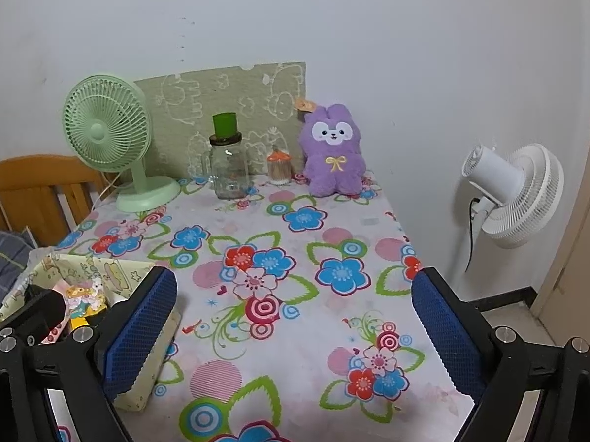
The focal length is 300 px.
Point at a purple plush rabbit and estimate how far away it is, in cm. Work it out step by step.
Pixel: (329, 138)
Edges: (306, 154), (359, 147)
Apparent size = √((359 - 306)² + (154 - 147)²) = 53 px
Real size ≈ 12.2 cm
Distance from the camera = focal length · real size / apparent size = 300 · 12.2 / 53 = 69.1 cm
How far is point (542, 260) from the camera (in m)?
0.966
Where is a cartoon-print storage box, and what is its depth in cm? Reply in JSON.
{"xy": [121, 276], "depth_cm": 32.0}
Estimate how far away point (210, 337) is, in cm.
33.1
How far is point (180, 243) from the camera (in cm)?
52.3
